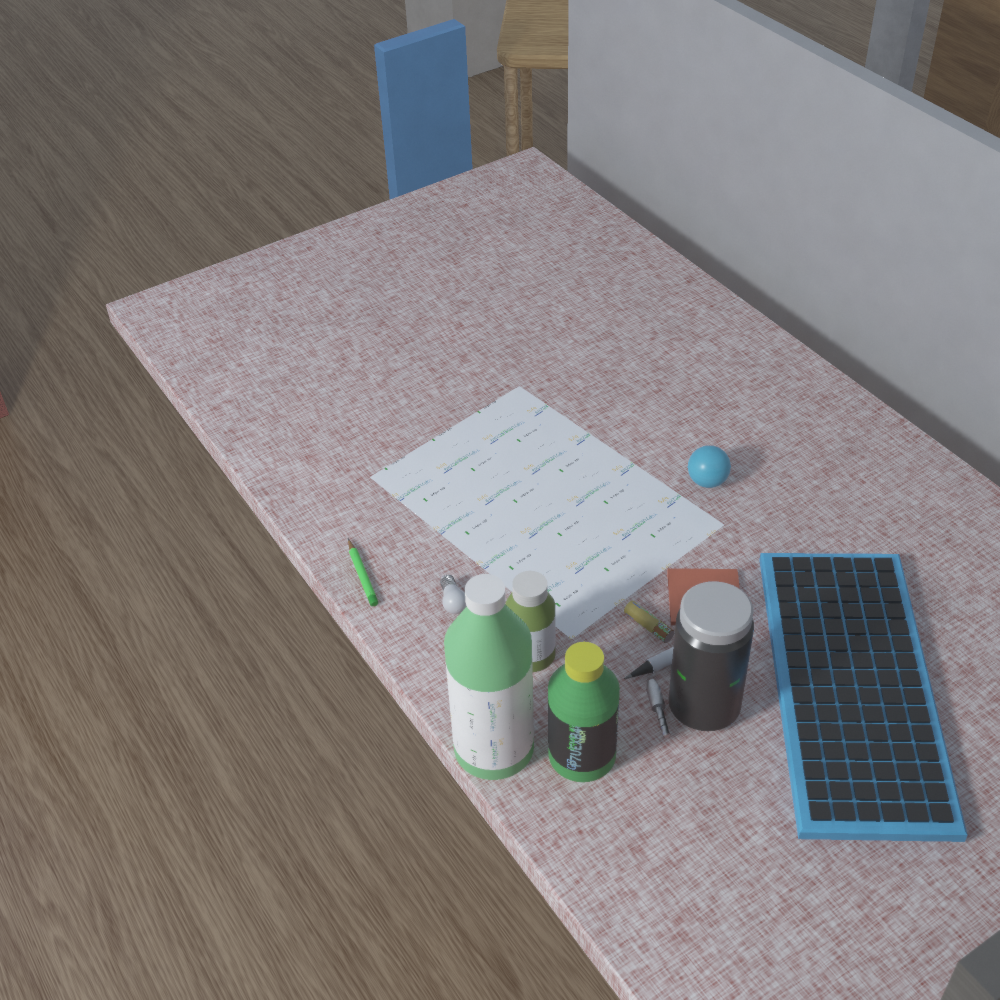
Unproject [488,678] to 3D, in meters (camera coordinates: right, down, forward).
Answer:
(-0.009, 0.135, 1.002)

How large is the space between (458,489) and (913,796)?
533 millimetres

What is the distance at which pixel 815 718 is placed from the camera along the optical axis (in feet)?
3.646

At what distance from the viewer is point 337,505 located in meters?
1.335

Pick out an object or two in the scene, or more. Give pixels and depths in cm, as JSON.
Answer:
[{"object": "battery", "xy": [649, 621], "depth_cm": 119.7}]

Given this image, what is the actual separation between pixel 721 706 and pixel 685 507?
0.275 metres

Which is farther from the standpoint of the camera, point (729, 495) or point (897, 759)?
point (729, 495)

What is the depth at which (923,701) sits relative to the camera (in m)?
1.120

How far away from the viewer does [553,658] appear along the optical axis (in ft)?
3.880

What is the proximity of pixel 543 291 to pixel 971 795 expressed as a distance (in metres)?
0.781

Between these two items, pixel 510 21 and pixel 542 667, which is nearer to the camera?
pixel 542 667

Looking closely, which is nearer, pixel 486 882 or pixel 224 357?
pixel 224 357

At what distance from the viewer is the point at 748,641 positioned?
105.3 centimetres

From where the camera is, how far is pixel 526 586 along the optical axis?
112.4 centimetres

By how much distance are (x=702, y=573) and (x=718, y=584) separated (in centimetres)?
17.7

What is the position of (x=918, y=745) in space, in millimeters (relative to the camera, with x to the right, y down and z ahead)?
(345, 202, 1089)

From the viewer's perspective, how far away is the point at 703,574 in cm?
124.6

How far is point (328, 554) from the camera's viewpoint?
1287mm
